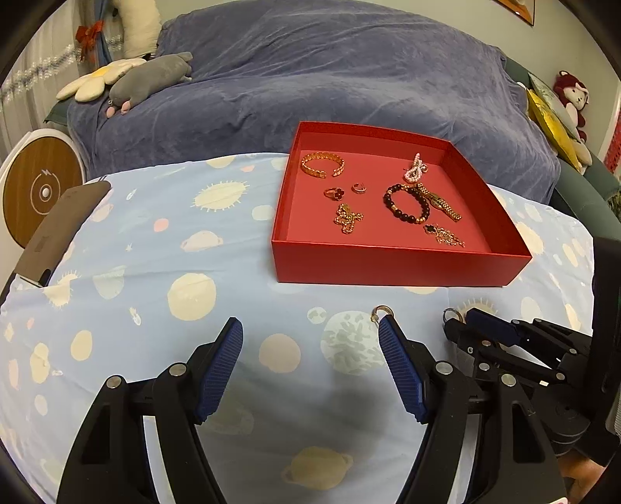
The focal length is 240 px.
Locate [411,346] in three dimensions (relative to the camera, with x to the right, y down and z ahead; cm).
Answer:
(4.1, 3.5, 8.8)

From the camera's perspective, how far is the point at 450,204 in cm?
27.3

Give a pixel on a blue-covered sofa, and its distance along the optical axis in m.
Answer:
(330, 78), 0.702 m

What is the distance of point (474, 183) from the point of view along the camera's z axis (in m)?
0.252

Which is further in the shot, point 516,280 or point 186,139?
point 186,139

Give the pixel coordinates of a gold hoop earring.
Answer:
[382,311]

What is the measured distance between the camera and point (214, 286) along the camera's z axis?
18.9 cm

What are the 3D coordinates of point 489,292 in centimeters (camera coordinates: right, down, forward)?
(18.1, 3.2, 19.6)

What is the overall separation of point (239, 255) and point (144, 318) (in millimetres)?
104

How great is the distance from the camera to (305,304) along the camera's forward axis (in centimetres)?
18.4

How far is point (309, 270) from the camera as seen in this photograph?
0.183 meters

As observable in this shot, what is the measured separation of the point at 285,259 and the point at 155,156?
0.833 meters

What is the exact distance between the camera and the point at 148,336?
0.510ft

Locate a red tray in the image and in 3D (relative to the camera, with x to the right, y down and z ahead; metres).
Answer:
(389, 267), at (0.058, 0.005, 0.176)

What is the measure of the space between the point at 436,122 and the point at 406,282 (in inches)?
28.01

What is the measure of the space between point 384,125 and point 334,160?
0.454m

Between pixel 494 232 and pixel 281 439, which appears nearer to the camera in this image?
pixel 281 439

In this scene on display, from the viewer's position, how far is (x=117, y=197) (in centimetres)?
26.4

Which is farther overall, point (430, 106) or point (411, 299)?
point (430, 106)

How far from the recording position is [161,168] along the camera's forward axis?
0.307 metres
